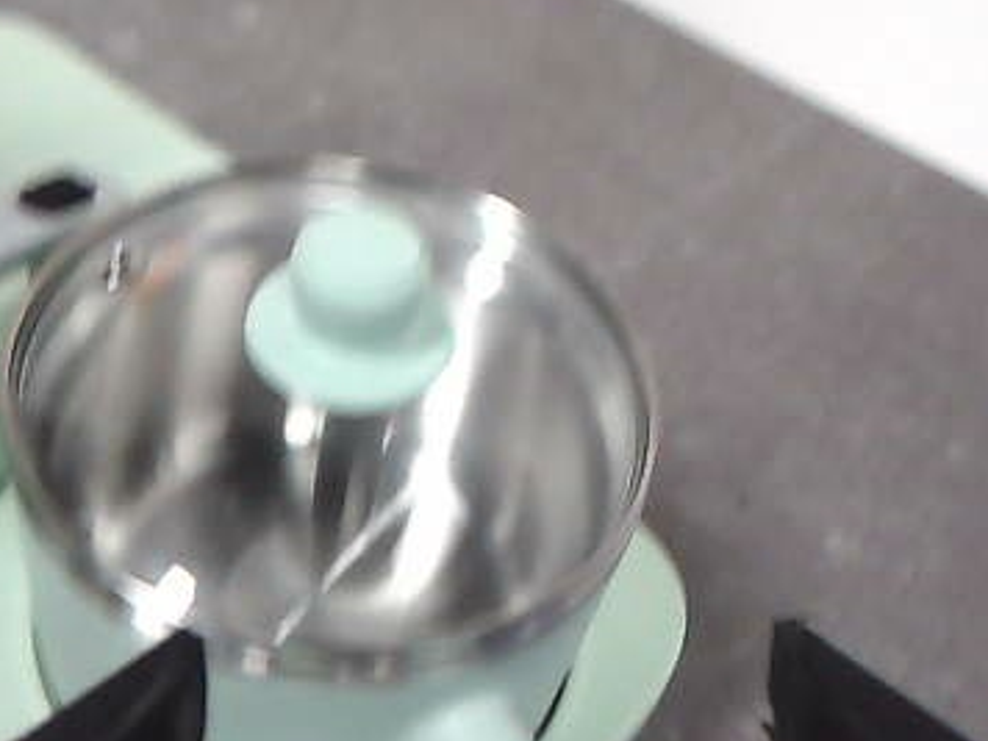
1. I'm wondering whether the lid at (281, 484) is less wide than 7 cm. Write 1 for yes and 0 for no.
0
2. i need the depth for the lid at (281, 484)
[centimetres] No need to be exact. Leave out the unit.
35
